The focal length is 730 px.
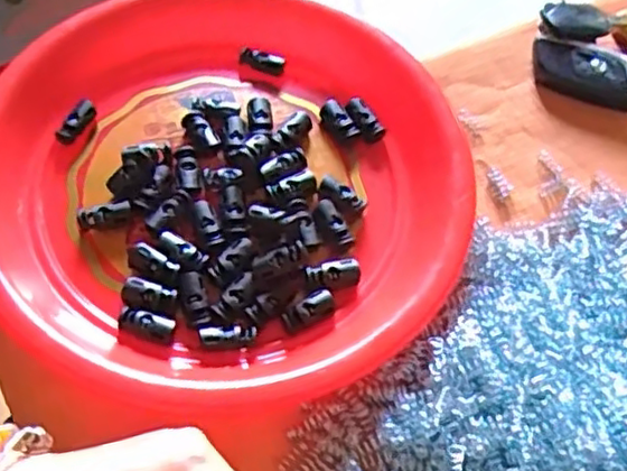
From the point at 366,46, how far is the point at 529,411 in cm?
22.1

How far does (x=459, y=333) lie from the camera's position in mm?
344

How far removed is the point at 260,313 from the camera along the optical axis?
0.355 metres

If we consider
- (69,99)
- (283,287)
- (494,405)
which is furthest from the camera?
(69,99)

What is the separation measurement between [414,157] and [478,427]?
155 millimetres

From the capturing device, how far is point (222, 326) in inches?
13.68

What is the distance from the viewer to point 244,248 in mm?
366

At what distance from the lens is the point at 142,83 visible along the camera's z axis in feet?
1.412

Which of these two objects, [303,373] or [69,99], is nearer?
[303,373]

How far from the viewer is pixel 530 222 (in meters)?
0.404

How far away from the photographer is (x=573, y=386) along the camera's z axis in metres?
0.324

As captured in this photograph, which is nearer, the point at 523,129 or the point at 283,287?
the point at 283,287

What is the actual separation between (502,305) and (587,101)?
0.543ft

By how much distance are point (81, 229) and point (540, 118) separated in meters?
0.271

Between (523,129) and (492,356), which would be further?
(523,129)

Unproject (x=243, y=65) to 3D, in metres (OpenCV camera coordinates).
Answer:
(-0.043, -0.100, 0.439)

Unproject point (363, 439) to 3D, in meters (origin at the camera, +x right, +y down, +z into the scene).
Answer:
(0.021, 0.091, 0.328)

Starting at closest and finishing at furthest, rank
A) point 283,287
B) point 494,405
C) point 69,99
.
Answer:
point 494,405, point 283,287, point 69,99

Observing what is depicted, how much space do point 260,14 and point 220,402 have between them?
236 mm

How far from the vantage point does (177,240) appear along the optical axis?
36.3 centimetres

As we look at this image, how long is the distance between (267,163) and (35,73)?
0.136 meters

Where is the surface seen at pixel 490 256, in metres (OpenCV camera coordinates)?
(0.089, 0.011, 0.382)

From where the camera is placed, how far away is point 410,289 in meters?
0.355
